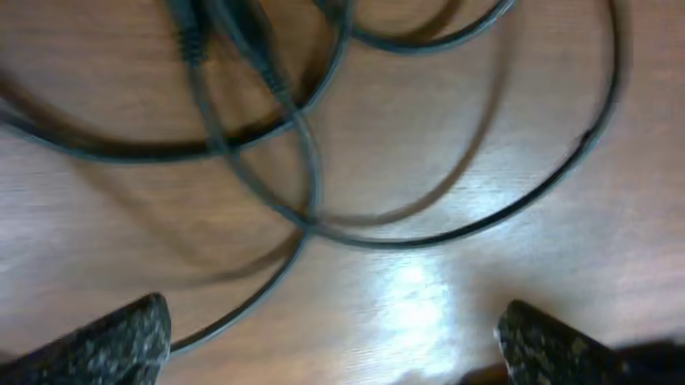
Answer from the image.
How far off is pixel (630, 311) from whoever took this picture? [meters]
0.258 meters
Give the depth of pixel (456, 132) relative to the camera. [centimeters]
17.5 centimeters
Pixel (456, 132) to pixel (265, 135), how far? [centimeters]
9.4 centimeters
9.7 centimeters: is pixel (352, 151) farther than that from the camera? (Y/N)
Y
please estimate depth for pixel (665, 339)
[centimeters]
28.1 centimeters
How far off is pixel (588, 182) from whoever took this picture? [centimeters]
20.6 centimeters
